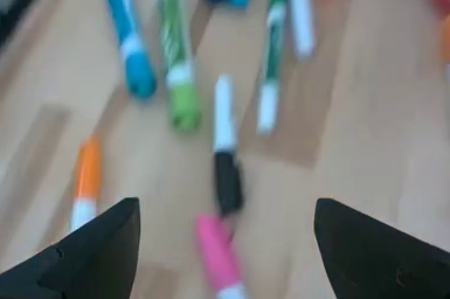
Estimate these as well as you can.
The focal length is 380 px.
Input: Along the camera's left-right direction, which way would the green-capped marker at pixel (173, 27) have to move to get closer to the orange cap at pixel (90, 153): right or left?
Output: left
Input: Trading the positions of the orange cap at pixel (90, 153) and the pink marker at pixel (215, 236), which of them, the orange cap at pixel (90, 153) or the pink marker at pixel (215, 236), moves to the left?
Output: the pink marker
Input: If you cropped rows off the top of the photo one at a time, which of the pink marker at pixel (215, 236) or the green-capped marker at pixel (173, 27) would disappear first?
Output: the green-capped marker
